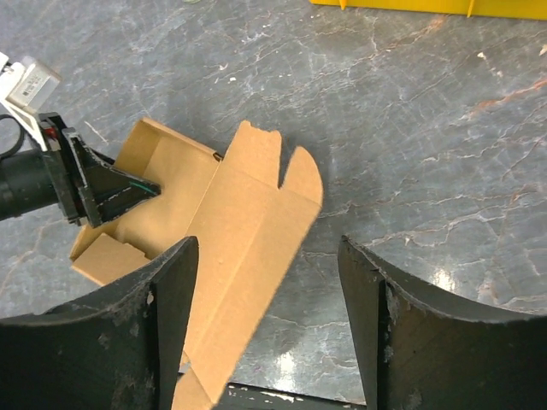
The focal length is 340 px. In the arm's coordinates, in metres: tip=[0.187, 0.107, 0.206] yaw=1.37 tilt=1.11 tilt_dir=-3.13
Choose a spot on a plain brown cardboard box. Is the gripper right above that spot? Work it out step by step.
Plain brown cardboard box: pixel (249, 224)
Spot straight below the gripper: (347, 257)
Gap right in the picture ≈ -0.073 m
Gap up in the picture ≈ 0.029 m
Picture right, in the arm's axes = (cos(yaw), sin(yaw)) = (cos(1.37), sin(1.37)) = (0.199, 0.980)
Picture up, in the arm's axes = (-sin(yaw), cos(yaw)) = (-0.980, 0.199)
Move = gap right × picture right + gap up × picture up = -0.073 × (0.199, 0.980) + 0.029 × (-0.980, 0.199) = (-0.043, -0.066) m
Goal = tip + move = (0.187, 0.107) + (-0.043, -0.066) = (0.144, 0.041) m
Length of the move = √((-0.043)² + (-0.066)²) = 0.079 m
Lined up (within 0.02 m)? 0.079 ≥ 0.02, so no
